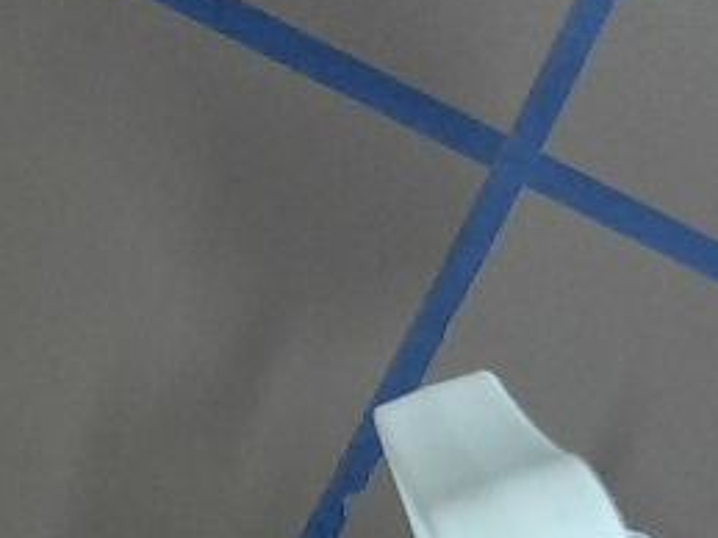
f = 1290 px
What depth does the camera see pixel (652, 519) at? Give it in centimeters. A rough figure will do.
36 centimeters
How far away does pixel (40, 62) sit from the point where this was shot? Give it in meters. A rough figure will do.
0.33 meters
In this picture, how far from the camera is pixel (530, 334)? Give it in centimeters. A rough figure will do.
35 centimeters
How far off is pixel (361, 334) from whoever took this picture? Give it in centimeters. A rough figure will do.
35 centimeters
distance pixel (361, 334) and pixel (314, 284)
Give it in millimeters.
19 millimeters
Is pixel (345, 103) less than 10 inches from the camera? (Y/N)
N
